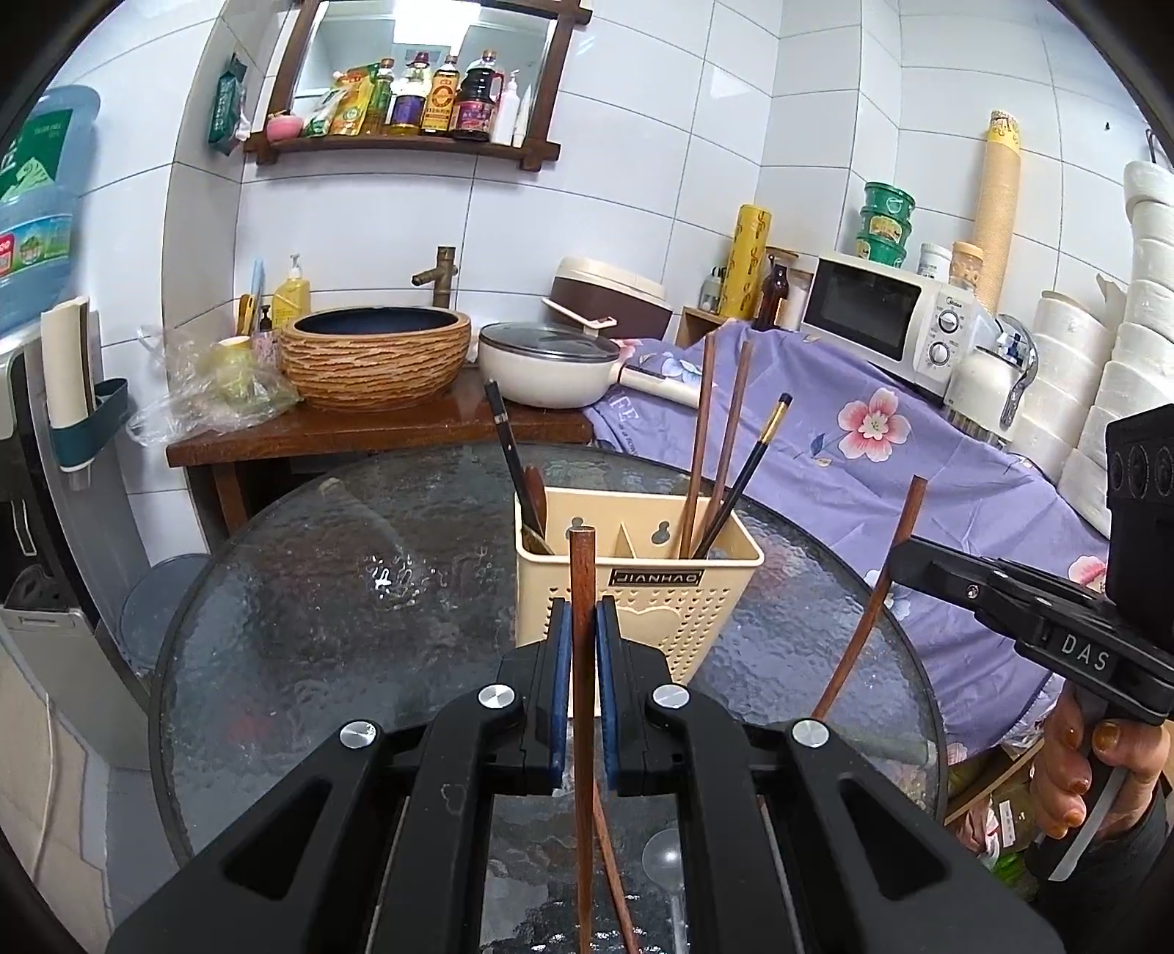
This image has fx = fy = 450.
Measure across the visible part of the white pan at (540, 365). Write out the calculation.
Physical size ≈ 39.0 cm
Opposite edges: (478, 359), (682, 382)
Apparent size = √((682 - 478)² + (382 - 359)²) = 205 px
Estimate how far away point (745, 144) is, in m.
1.054
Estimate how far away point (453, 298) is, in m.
1.029
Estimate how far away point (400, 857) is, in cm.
4.1
